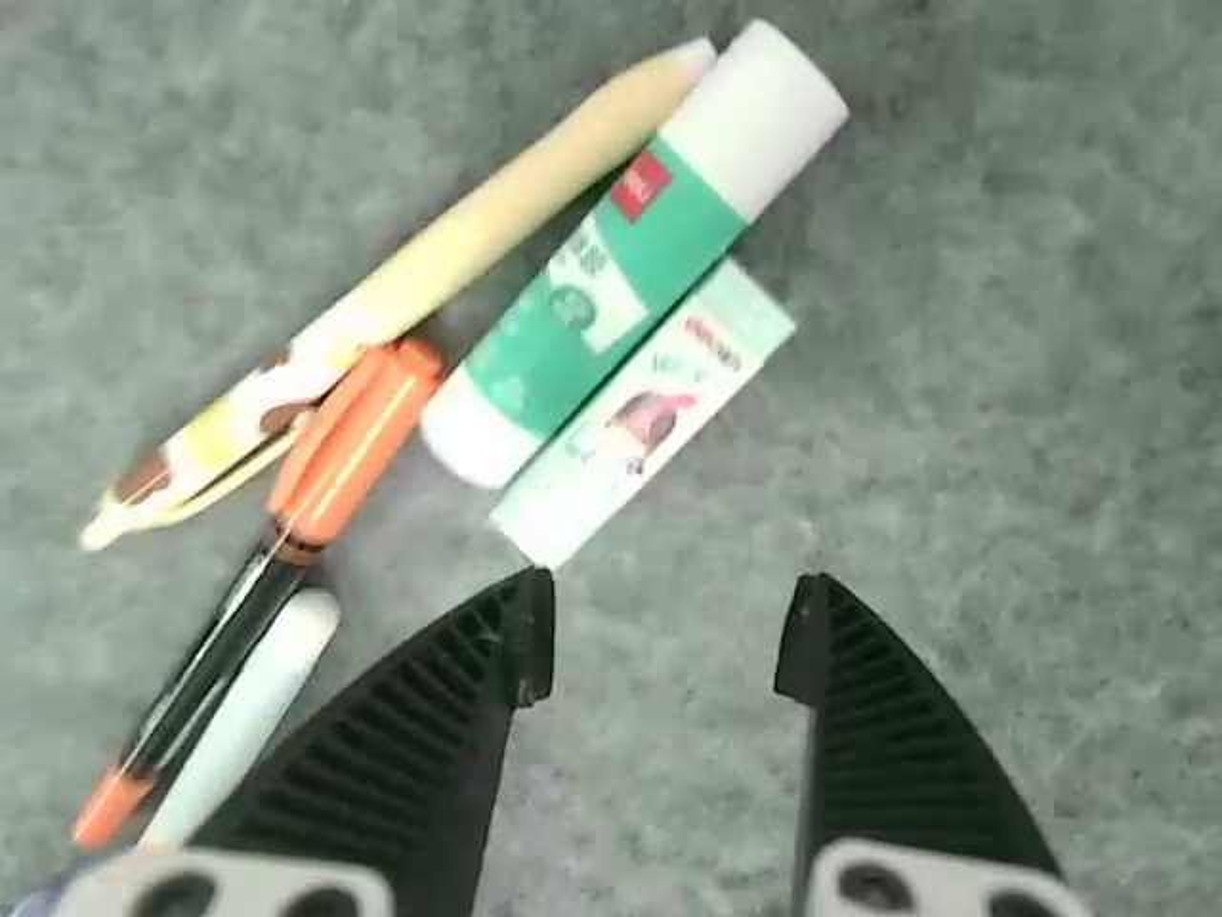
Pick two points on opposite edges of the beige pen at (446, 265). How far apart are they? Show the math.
Actual span ≈ 15.4 cm
Opposite edges: (93, 549), (713, 51)
Span in pixels = sqrt((713 - 93)^2 + (549 - 51)^2) = 795 px
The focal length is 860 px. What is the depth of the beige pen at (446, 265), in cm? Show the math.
Distance = focal length * actual span / span in pixels = 860 * 15.4 / 795 = 16.7 cm
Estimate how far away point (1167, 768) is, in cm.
17.7
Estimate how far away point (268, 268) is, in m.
0.159
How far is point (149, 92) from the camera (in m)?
0.151
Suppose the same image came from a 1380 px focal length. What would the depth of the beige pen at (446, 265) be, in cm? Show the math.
Distance = focal length * actual span / span in pixels = 1380 * 15.4 / 795 = 26.7 cm
